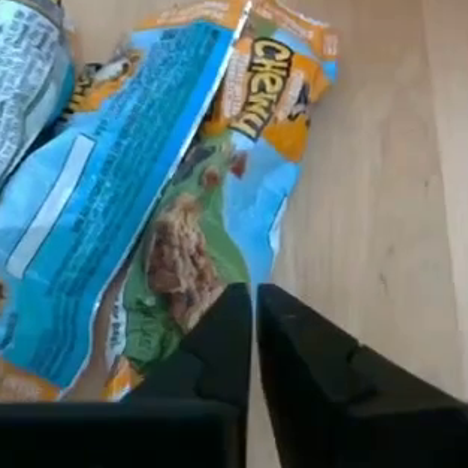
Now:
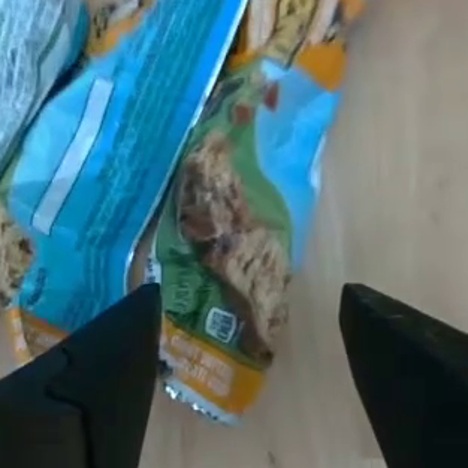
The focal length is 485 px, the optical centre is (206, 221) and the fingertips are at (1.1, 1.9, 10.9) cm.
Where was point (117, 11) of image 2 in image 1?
[102, 71]
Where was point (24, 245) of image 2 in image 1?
out of view
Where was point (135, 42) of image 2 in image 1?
[117, 104]
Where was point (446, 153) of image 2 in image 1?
[393, 226]
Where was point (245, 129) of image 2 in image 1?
[214, 194]
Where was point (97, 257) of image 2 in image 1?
[67, 304]
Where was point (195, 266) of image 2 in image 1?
[159, 317]
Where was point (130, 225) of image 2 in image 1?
[99, 274]
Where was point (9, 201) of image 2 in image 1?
out of view
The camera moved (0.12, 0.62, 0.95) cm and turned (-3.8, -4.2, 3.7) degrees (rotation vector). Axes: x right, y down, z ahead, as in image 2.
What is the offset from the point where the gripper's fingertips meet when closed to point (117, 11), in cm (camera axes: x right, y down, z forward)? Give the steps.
Match in image 1: (102, 71)
Lens distortion: small
Corrected for the turn = (102, 71) rotated by (3.8, 4.2, -3.7) degrees = (126, 43)
Disparity in y = 43 - 11 = 32 px
Pixels from centre = 43 - 221 = -178 px
Depth = (focal length * move down - pixels from centre * move ahead) / disparity = (485 * 0.62 - (-178) * 0.95) / 32 = (300.7 - (-169.1)) / 32 = 469.8 / 32 = 14.7 cm
Right of the camera = (x - centre x) * depth / focal length = (117 - 206) * 14.7 / 485 = -2.7 cm
Down from the camera = (y - centre y) * depth / focal length = (11 - 221) * 14.7 / 485 = -6.4 cm
From the fingertips = (right, down, depth) - fingertips = (-2.7, -6.4, 14.7) - (1.1, 1.9, 10.9) = (-3.8, -8.3, 3.8) cm
If I closed now, would that point be between the fingertips? no
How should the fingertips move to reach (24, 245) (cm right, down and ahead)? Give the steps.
Match in image 1: out of view, so can't triangulate
Depth by eye: about 11.8 cm
Right of the camera = (x - centre x) * depth / focal length = (24 - 206) * 11.8 / 485 = -4.4 cm
Down from the camera = (y - centre y) * depth / focal length = (245 - 221) * 11.8 / 485 = 0.6 cm
From the fingertips = (right, down, depth) - fingertips = (-4.4, 0.6, 11.8) - (1.1, 1.9, 10.9) = (-5.5, -1.3, 0.9) cm
If I closed now, would that point be between the fingertips? no
